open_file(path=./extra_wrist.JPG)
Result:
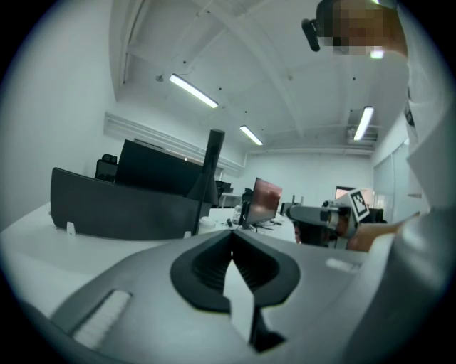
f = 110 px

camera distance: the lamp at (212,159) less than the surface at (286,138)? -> yes
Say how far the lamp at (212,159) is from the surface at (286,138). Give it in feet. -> approx. 15.0 feet
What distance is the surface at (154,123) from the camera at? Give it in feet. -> approx. 8.1 feet
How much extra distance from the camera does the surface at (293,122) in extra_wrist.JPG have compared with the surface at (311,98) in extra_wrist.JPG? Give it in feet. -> approx. 3.6 feet
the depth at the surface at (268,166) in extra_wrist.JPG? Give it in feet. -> approx. 14.4 feet
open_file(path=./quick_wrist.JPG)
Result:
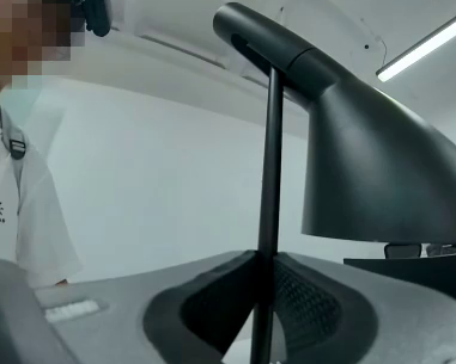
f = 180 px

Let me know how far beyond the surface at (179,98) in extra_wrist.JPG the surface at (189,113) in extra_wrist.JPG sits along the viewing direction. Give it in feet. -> approx. 1.6 feet
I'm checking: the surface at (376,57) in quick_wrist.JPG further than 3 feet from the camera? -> yes
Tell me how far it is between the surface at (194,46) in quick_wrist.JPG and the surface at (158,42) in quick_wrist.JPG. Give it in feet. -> approx. 1.6 feet
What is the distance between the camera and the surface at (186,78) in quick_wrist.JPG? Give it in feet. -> approx. 6.8 feet
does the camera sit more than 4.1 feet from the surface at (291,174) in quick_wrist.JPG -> yes
